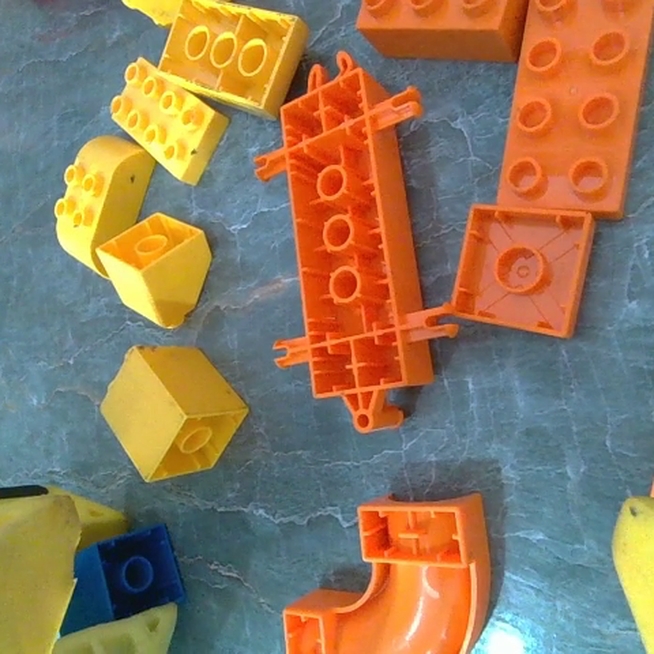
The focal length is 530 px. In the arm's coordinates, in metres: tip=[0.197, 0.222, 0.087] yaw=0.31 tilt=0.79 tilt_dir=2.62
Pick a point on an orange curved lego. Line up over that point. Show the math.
Orange curved lego: pixel (402, 579)
Where the gripper would land: (489, 465)
Error right in the picture ~ -0.021 m
Error up in the picture ~ -0.031 m
Picture right, in the arm's axes = (cos(yaw), sin(yaw)) = (cos(0.31), sin(0.31)) = (0.952, 0.305)
Picture up, in the arm's axes = (-sin(yaw), cos(yaw)) = (-0.305, 0.952)
Move = error right * picture right + error up * picture up = -0.021 * (0.952, 0.305) + (-0.031) * (-0.305, 0.952) = (-0.011, -0.036) m
Target = tip + move = (0.197, 0.222) + (-0.011, -0.036) = (0.186, 0.186) m
Length of the move = sqrt((-0.011)**2 + (-0.036)**2) = 0.038 m
Lined up before the move (within 0.02 m)? 0.038 >= 0.02, so no
